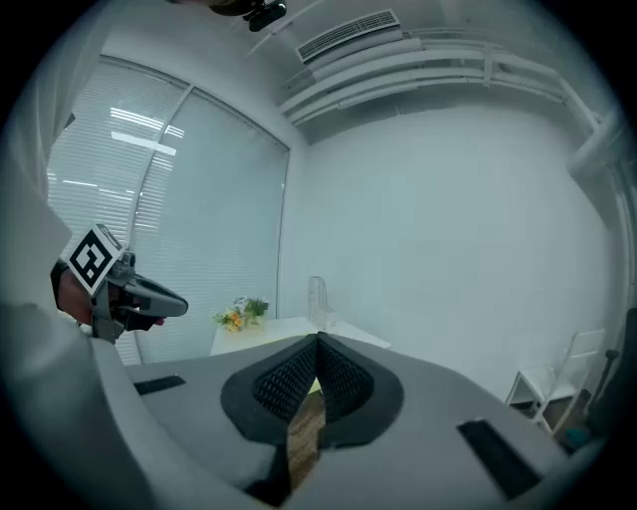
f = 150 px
Question: What distance is point [365, 290] from the camera at (m)? Return JSON.
Answer: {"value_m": 1.15}

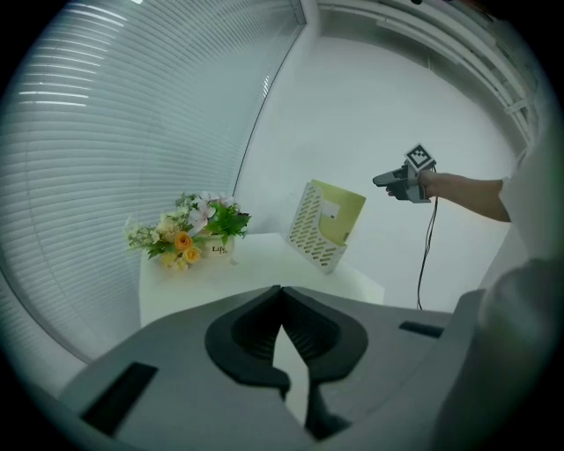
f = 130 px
Question: What distance is point [339, 305] from the camera at (m)? Return JSON.
Answer: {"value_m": 0.07}

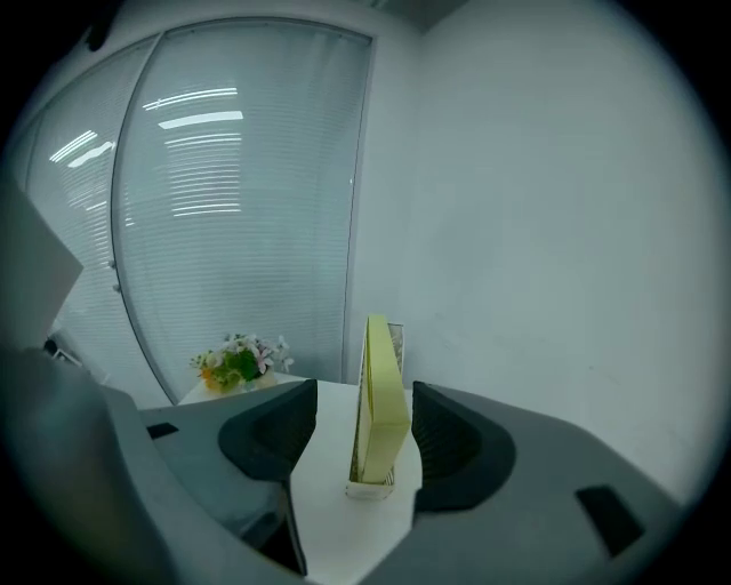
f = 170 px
Question: What distance is point [356, 207] from the camera at (m)? Return JSON.
Answer: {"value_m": 0.74}

